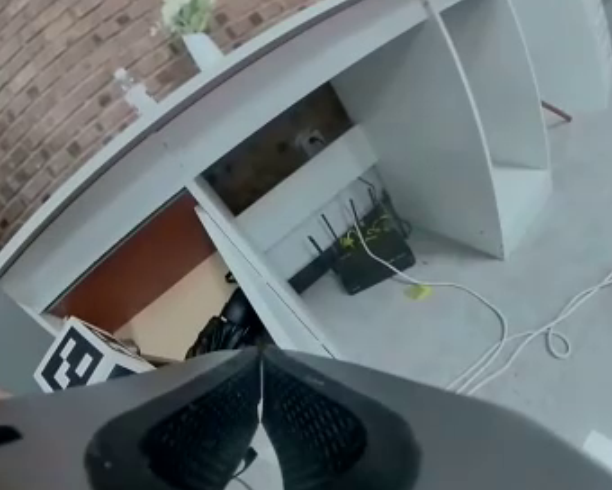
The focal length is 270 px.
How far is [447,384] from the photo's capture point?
56.1 centimetres

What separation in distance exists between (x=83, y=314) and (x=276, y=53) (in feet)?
1.617

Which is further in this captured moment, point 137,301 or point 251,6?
point 251,6

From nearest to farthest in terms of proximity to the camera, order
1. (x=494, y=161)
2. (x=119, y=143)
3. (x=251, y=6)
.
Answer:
(x=119, y=143), (x=251, y=6), (x=494, y=161)

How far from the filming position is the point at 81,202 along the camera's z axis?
25.8 cm

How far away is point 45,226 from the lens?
23.3 cm

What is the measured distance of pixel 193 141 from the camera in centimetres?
30.2

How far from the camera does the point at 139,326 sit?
0.396 metres

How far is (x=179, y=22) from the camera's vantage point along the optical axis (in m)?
0.495

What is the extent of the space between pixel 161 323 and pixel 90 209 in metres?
0.210

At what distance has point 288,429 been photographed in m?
0.095

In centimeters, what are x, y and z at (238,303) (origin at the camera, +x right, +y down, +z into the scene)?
(-8.2, 7.4, 32.8)

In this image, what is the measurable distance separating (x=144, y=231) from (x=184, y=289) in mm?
120

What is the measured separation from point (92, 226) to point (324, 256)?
2.657 ft

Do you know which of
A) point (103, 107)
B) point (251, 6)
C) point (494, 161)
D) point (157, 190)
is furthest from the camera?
point (494, 161)

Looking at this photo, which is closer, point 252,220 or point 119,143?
point 119,143

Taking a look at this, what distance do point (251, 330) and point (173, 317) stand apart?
153 mm

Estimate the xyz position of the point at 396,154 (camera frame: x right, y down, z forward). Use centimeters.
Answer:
(27.5, -26.3, 77.2)

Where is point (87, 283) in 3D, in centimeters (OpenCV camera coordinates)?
(-31.6, 6.6, 32.4)

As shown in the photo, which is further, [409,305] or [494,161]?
[494,161]

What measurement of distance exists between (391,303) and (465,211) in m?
0.331

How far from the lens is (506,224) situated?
680 mm

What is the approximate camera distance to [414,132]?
2.129ft
